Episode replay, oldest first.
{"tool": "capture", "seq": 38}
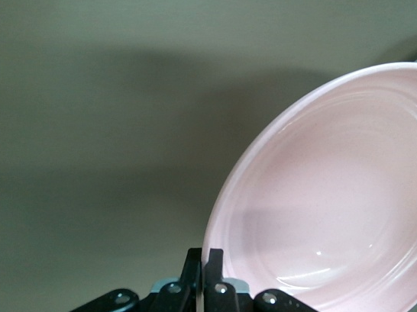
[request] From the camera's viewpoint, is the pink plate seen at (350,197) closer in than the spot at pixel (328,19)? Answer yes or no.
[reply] yes
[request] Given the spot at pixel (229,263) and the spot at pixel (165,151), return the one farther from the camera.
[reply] the spot at pixel (165,151)
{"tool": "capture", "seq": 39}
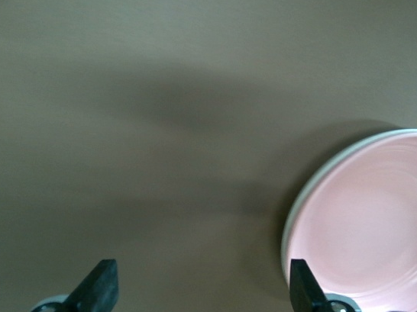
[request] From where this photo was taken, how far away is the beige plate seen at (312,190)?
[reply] 24 cm
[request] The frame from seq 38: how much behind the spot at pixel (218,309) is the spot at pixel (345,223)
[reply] 8 cm
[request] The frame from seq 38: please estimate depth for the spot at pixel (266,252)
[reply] 17 cm
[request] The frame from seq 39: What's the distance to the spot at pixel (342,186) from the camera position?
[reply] 25 cm
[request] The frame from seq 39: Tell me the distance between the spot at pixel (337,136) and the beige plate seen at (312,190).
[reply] 5 cm
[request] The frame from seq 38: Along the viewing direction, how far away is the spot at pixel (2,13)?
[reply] 21 cm
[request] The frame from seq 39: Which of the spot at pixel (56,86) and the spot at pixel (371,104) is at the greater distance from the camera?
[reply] the spot at pixel (371,104)
